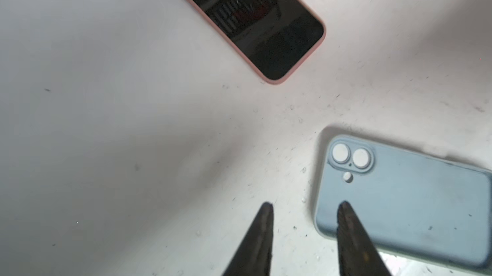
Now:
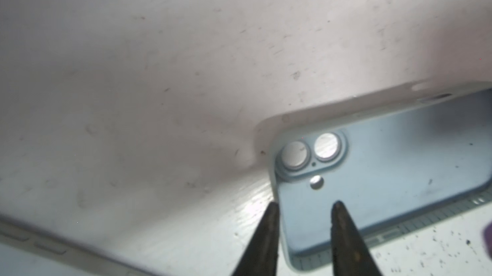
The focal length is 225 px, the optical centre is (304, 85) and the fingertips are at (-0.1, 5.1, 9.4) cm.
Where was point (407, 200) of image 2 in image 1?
[408, 232]
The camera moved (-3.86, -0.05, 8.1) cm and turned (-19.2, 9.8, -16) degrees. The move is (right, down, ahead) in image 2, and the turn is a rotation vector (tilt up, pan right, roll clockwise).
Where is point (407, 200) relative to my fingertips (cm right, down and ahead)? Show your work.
Same point in image 1: (408, 232)
Lens distortion: small
Without the rotation = (408, 232) rotated by (19.2, -9.8, 16) degrees = (327, 151)
Parallax in x = 327 − 407 = -80 px
Pixels from centre = 327 − 304 = 23 px
Depth = (focal length × move right − pixels from centre × move ahead) ÷ parallax = (225 × (-3.86) − 23 × 8.1) ÷ (-80) = (-868.5 − 186.3) ÷ (-80) = -1054.8 ÷ (-80) = 13.2 cm
Right of the camera ≈ 6.0 cm
Down from the camera ≈ 6.3 cm
From the fingertips = (right, down, depth) − fingertips = (6.0, 6.3, 13.2) − (-0.1, 5.1, 9.4) = (6.1, 1.2, 3.8) cm
Would closing now pinch that exact spot? no
